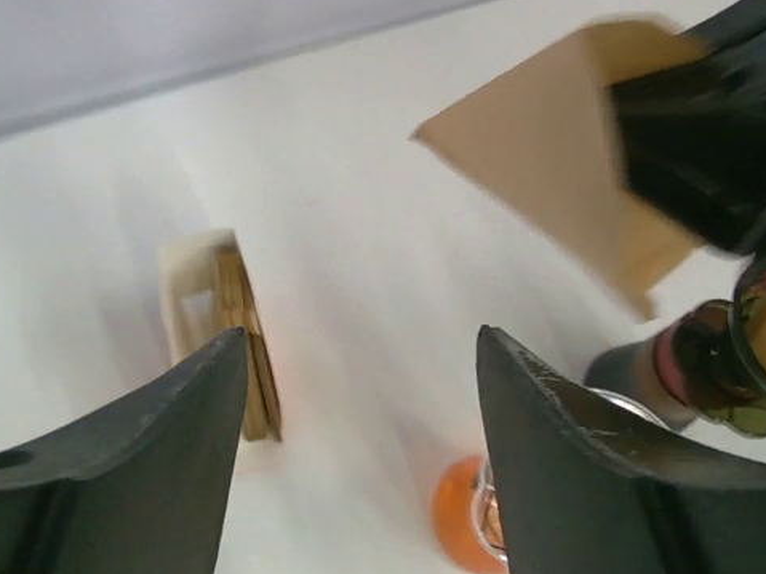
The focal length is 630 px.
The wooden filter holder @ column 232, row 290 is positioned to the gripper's left.
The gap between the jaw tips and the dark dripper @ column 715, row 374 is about 36.1 centimeters.
